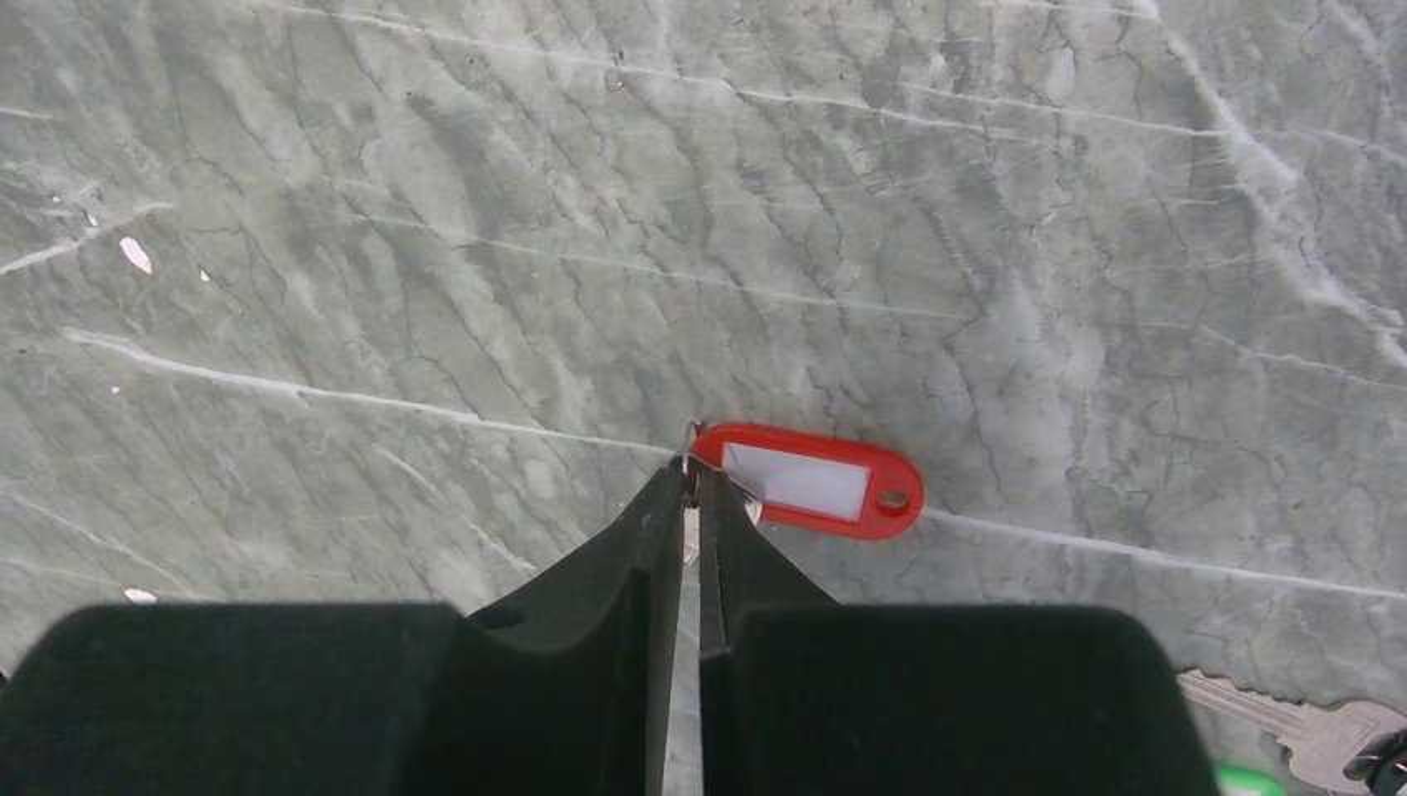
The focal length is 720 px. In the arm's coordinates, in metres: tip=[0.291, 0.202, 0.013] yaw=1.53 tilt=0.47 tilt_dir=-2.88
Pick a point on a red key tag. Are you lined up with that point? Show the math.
Red key tag: pixel (802, 483)
Where the gripper would land: (694, 469)
Gap right in the image: about 0.023 m
Gap up in the image: about 0.001 m
Image right, in the arm's axes = (cos(yaw), sin(yaw)) = (cos(1.53), sin(1.53)) = (0.041, 0.999)
Image up, in the arm's axes = (-sin(yaw), cos(yaw)) = (-0.999, 0.041)
Move = gap right * image right + gap up * image up = 0.023 * (0.041, 0.999) + 0.001 * (-0.999, 0.041) = (0.000, 0.023) m
Goal = tip + move = (0.291, 0.202) + (0.000, 0.023) = (0.291, 0.225) m
Distance to move = sqrt(0.000^2 + 0.023^2) = 0.023 m
Lined up (within 0.02 m)? 0.023 >= 0.02, so no
